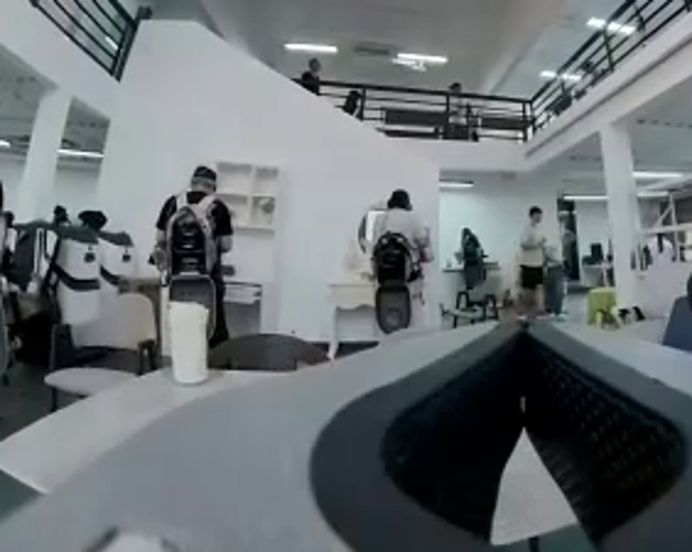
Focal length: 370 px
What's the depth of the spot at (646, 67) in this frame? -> 210.7cm
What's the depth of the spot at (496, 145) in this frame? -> 528.5cm
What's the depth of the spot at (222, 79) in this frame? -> 404.2cm
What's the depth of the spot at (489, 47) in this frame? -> 697.4cm
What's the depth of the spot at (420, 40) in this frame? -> 714.7cm
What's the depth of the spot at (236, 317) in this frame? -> 399.8cm
